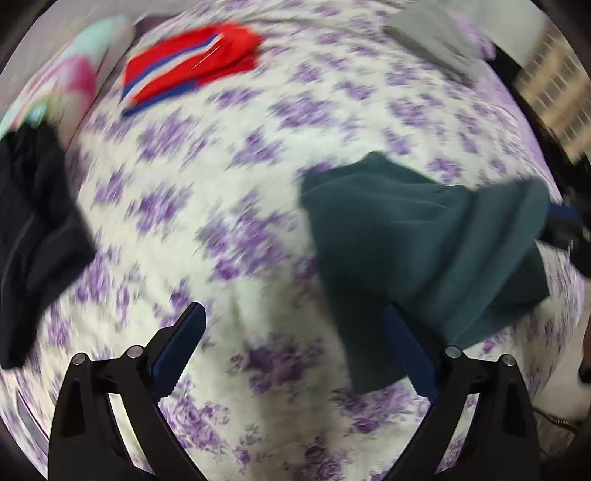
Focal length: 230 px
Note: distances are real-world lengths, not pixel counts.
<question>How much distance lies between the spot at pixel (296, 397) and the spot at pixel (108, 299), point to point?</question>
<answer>about 0.182 meters</answer>
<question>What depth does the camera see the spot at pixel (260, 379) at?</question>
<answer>about 0.145 meters</answer>
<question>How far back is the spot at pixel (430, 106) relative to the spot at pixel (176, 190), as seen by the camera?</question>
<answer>about 0.082 meters</answer>
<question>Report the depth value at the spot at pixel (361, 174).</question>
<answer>about 0.184 meters</answer>
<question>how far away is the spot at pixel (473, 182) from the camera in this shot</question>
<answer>about 0.223 meters</answer>
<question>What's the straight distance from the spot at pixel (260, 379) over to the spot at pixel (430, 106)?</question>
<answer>about 0.421 meters</answer>
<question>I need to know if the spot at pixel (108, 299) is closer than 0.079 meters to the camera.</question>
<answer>no</answer>
